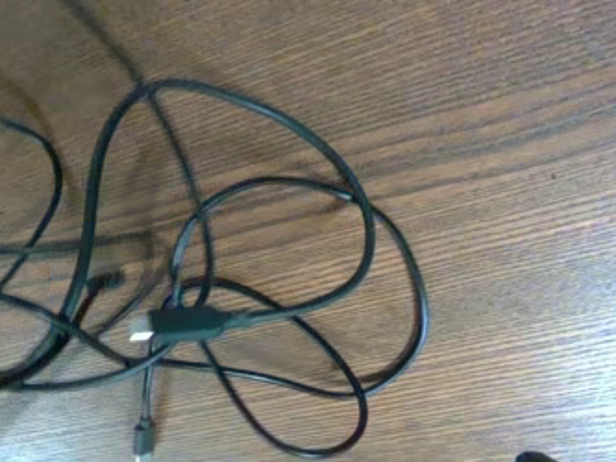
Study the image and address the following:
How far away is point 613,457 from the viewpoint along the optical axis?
10.14 inches

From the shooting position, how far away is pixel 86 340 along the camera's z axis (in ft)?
0.928

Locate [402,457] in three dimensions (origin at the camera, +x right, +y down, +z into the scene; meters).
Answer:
(0.041, 0.101, 0.270)

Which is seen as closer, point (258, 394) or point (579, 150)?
point (579, 150)

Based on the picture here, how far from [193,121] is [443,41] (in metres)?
0.104

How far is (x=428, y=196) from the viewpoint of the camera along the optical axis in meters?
0.250

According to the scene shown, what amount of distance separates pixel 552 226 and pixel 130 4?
0.637ft

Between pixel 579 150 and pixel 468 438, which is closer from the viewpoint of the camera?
pixel 579 150

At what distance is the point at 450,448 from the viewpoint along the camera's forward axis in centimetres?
26.7

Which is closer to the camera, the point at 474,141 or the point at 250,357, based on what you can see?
the point at 474,141

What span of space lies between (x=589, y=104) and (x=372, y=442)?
0.162 m

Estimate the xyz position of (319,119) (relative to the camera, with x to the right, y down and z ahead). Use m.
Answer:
(0.004, -0.045, 0.251)

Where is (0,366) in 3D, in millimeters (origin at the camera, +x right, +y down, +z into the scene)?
(-161, 71, 293)

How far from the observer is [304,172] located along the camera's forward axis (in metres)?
0.255

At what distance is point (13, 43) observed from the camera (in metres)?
0.263

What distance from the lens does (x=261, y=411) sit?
10.86 inches

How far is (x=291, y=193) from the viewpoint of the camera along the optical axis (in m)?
0.257

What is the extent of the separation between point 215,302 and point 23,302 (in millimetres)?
102

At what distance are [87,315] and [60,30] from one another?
133 millimetres

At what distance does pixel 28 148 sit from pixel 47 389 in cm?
12.3

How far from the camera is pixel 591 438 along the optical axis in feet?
0.845
